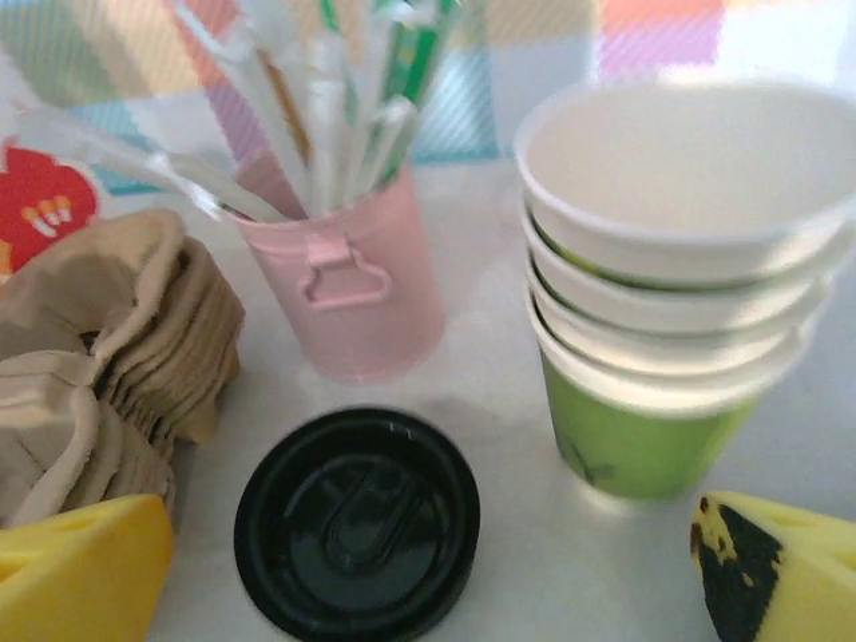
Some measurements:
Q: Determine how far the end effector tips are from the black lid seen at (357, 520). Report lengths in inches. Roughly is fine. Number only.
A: 5
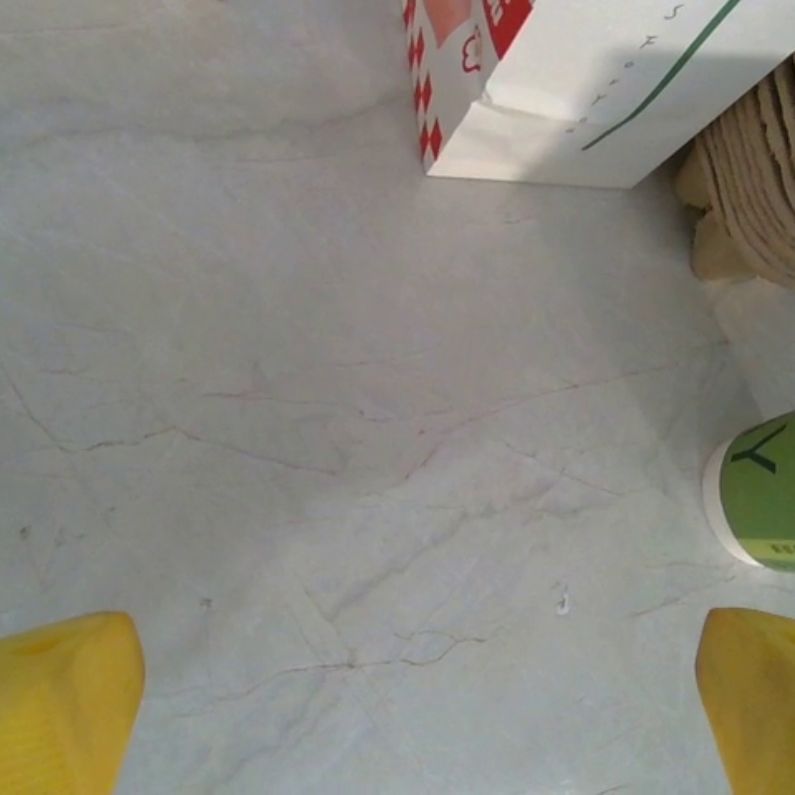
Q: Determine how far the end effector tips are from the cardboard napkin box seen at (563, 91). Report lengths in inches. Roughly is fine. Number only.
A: 8
